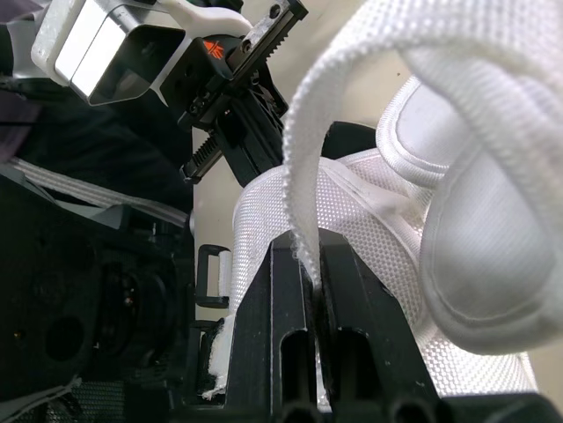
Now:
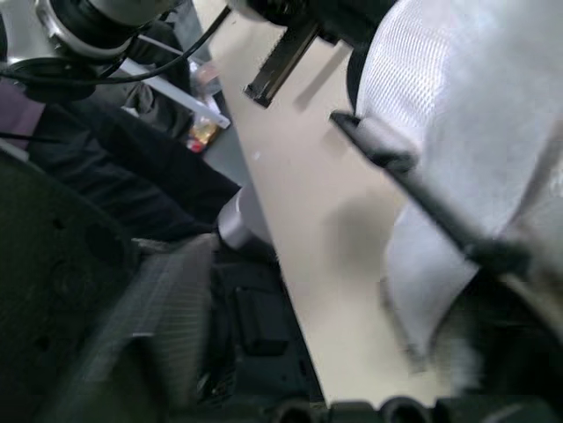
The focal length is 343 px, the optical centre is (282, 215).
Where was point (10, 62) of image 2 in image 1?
[15, 77]
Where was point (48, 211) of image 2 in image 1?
[31, 230]
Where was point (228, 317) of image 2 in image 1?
[173, 310]
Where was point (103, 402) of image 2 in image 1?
on the gripper
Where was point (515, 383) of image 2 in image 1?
on the gripper
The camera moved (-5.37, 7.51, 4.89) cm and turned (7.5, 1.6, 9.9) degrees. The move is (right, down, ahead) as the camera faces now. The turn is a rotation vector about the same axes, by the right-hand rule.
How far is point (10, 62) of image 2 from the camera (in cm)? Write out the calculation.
Same point in image 1: (15, 77)
Lens distortion: too large to triangulate
Depth by eye ≈ 24.3 cm
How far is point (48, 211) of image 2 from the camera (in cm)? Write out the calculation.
Same point in image 1: (31, 230)
Lens distortion: small
Corrected for the turn = (31, 230) rotated by (-7.5, -1.6, -9.9) degrees = (21, 322)
Disparity in y = 322 - 211 = 111 px
Pixels from centre = 322 - 215 = 107 px
Depth = (focal length × move down - pixels from centre × move ahead) / disparity = (343 × 7.51 - 107 × 4.89) / 111 = (2575.93 - 523.23) / 111 = 2052.7 / 111 = 18.5 cm
